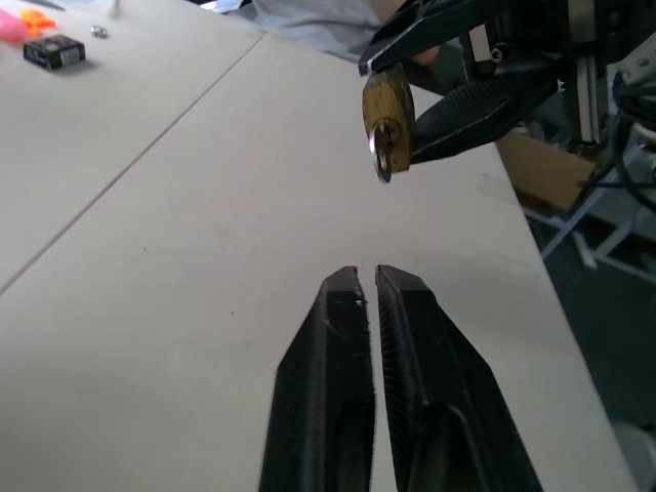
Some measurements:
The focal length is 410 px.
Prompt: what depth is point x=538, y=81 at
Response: Approximately 0.145 meters.

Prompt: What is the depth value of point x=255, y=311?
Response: Approximately 0.254 meters.

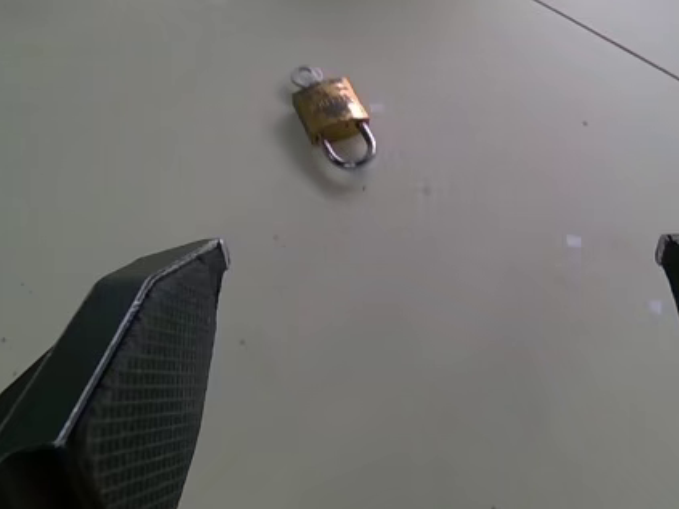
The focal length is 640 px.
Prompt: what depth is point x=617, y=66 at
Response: Approximately 0.268 meters.

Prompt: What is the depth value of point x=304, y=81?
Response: Approximately 0.261 meters.

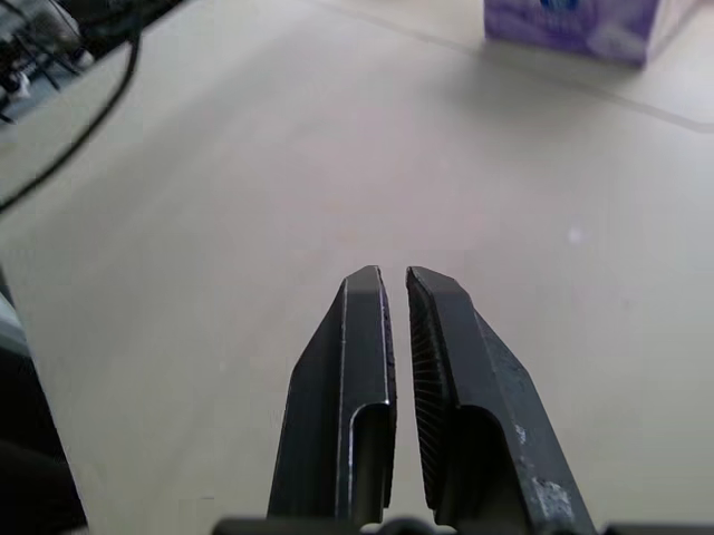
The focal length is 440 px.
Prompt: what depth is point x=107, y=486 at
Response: Approximately 0.220 meters.

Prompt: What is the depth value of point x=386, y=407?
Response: Approximately 0.060 meters.

